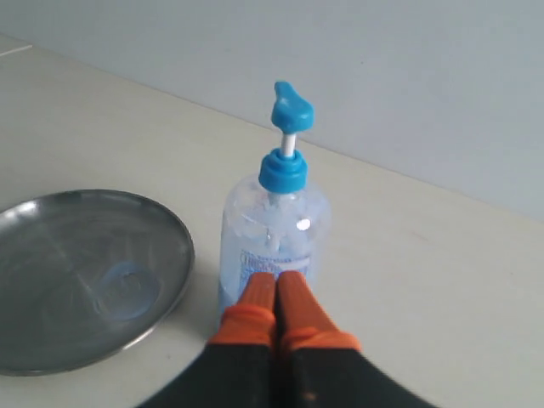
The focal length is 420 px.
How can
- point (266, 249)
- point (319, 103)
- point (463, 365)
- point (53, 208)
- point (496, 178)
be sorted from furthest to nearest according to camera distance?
point (319, 103), point (496, 178), point (53, 208), point (463, 365), point (266, 249)

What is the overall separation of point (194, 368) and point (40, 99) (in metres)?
0.823

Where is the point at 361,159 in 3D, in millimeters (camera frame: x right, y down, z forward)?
(156, -49, 719)

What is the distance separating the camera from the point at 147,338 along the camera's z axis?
419 mm

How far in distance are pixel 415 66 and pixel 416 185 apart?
18.9 centimetres

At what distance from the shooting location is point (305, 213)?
12.37 inches

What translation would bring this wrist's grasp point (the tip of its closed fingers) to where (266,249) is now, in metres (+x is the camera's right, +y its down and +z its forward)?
(-0.005, 0.012, 0.192)

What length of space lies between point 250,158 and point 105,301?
0.327 m

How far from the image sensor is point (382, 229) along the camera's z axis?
1.924 feet

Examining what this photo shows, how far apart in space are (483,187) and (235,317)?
25.55 inches

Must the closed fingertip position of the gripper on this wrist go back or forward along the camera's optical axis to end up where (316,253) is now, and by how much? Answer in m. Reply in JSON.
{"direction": "forward", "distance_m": 0.215}

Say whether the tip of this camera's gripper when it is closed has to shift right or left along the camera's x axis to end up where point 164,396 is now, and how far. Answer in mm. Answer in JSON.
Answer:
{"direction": "left", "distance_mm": 17}

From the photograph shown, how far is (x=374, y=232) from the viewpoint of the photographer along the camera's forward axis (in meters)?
0.578

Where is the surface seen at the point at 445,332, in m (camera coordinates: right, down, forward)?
(0.191, 0.158, 0.461)

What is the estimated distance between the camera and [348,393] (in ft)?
0.208

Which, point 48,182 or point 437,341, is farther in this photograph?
point 48,182

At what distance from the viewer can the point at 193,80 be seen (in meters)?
0.794

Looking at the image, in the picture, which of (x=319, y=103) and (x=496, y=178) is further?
(x=319, y=103)

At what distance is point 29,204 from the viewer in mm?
528

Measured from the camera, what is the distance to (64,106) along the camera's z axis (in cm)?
75.1

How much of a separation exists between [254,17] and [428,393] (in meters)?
0.567

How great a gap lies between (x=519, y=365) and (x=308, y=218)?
0.305 metres

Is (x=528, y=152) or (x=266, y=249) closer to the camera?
(x=266, y=249)

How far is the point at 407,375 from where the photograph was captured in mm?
417

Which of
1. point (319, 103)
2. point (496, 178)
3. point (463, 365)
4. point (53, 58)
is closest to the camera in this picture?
point (463, 365)

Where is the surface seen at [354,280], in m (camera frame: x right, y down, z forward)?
(0.102, 0.112, 0.506)

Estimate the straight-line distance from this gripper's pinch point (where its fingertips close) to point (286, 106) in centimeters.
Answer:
17.8
